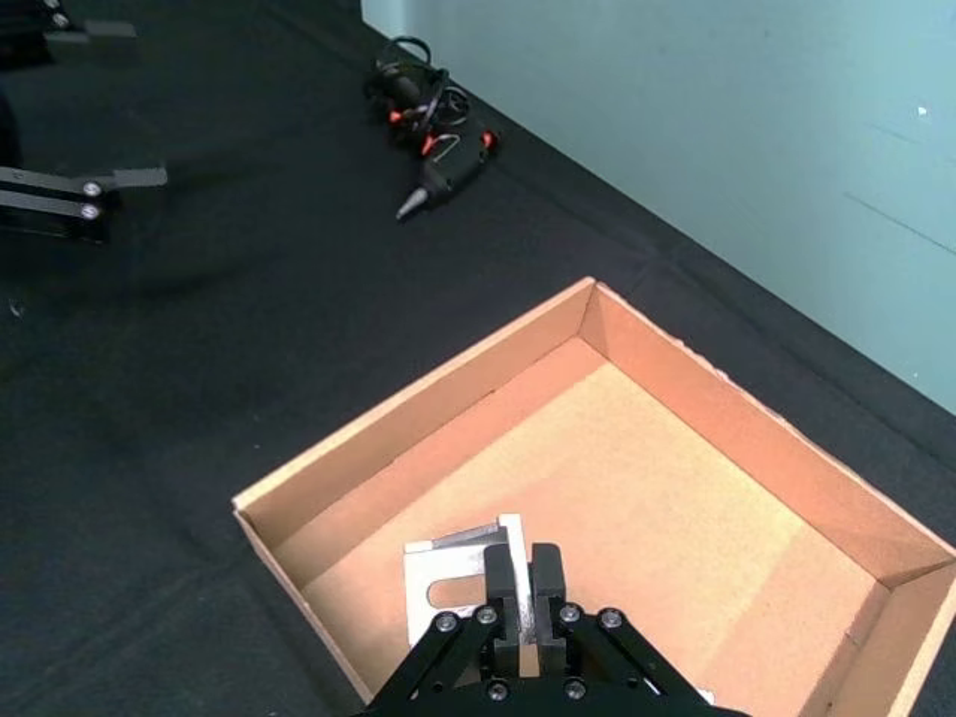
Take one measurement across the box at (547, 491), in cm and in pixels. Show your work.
Actual size ≈ 25.4 cm
Endpoints: (261, 479), (898, 507)
Size in pixels = √((898 − 261)² + (507 − 479)²) = 638 px
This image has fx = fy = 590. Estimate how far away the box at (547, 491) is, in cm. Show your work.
Distance from the camera = focal length × actual size ÷ size in pixels = 590 × 25.4 ÷ 638 = 23.5 cm
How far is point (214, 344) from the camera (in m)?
0.298
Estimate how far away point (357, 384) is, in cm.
29.4
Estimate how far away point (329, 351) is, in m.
0.304
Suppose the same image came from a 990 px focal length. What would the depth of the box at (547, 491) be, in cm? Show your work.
Distance from the camera = focal length × actual size ÷ size in pixels = 990 × 25.4 ÷ 638 = 39.4 cm
